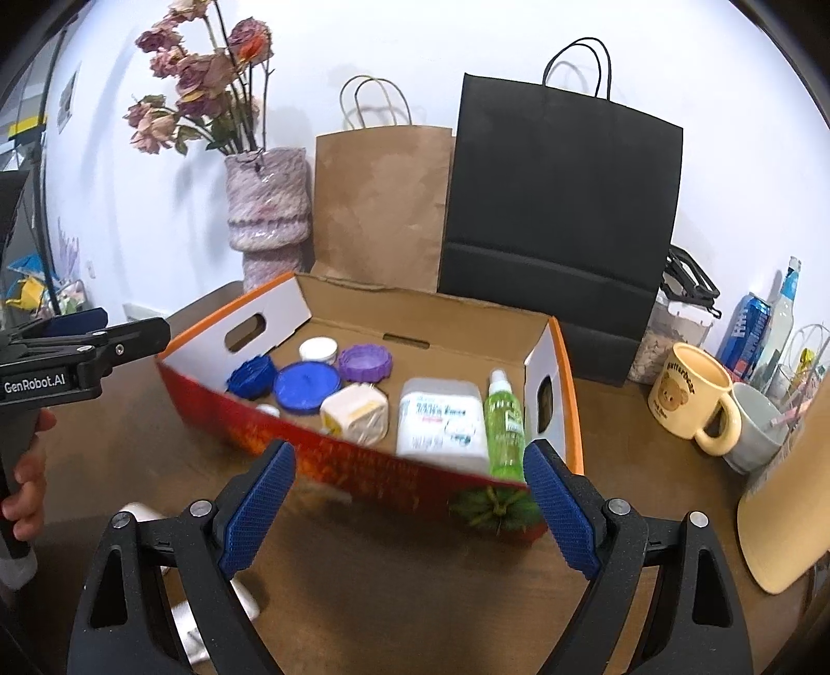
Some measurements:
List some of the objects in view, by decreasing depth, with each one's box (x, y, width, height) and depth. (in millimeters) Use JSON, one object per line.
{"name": "red cardboard box", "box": [157, 275, 426, 266], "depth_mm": 374}
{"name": "flower vase", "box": [225, 148, 86, 144], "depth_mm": 367}
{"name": "brown paper bag", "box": [312, 76, 141, 216], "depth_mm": 364}
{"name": "white plastic lid", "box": [299, 336, 39, 29], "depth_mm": 330}
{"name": "purple plastic lid", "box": [338, 344, 55, 39], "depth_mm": 305}
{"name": "white plastic lid", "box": [489, 369, 23, 26], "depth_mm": 286}
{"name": "white plastic container", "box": [628, 290, 86, 95], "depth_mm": 284}
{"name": "blue plastic lid", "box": [273, 361, 68, 54], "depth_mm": 274}
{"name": "black paper bag", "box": [439, 56, 244, 329], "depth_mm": 271}
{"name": "blue plastic lid", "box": [226, 355, 51, 45], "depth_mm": 266}
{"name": "green spray bottle", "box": [485, 369, 40, 113], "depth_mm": 232}
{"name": "white plastic container", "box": [320, 384, 69, 63], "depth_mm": 219}
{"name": "white plastic container", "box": [397, 378, 92, 97], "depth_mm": 214}

